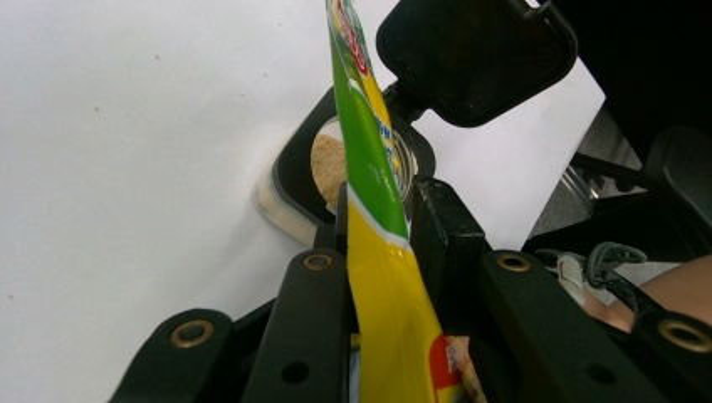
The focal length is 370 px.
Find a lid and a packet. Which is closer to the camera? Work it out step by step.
Lid: at (472, 54), depth ≈ 16.5 cm
Packet: at (408, 373), depth ≈ 6.7 cm
Comparison: 6.7 < 16.5
Closer: packet
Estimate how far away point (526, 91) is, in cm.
16.5
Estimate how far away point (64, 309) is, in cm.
19.2
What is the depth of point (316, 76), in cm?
27.2
